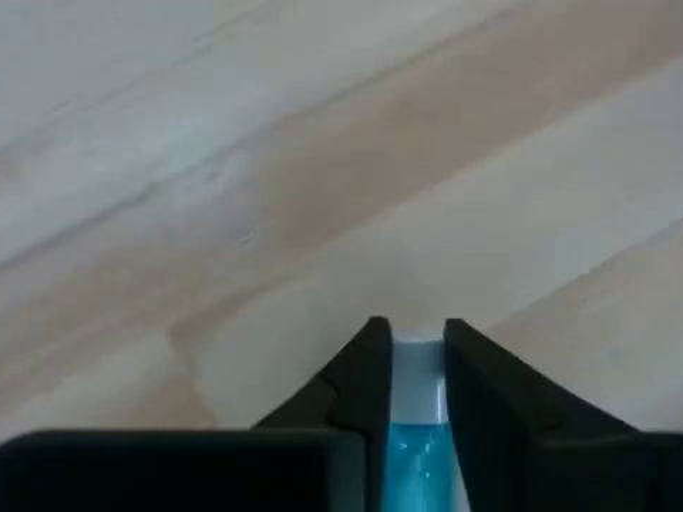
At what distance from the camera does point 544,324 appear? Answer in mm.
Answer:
Somewhere near 130 millimetres.
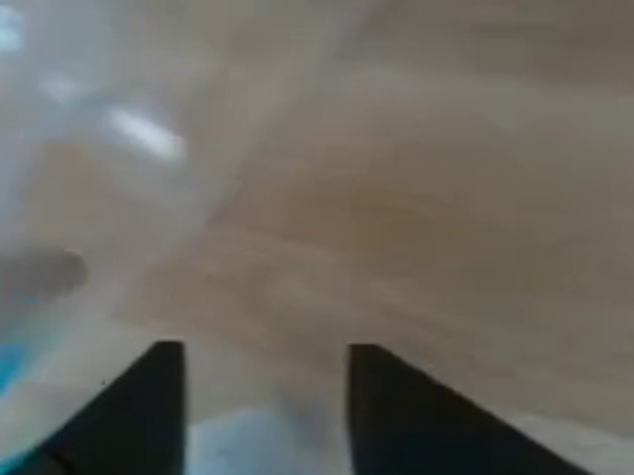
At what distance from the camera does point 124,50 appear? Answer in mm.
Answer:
Somewhere near 115 millimetres.
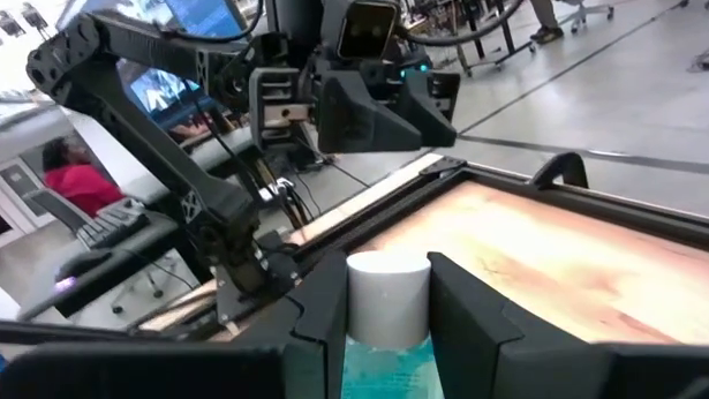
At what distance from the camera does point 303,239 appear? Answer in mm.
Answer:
Somewhere near 649 millimetres.
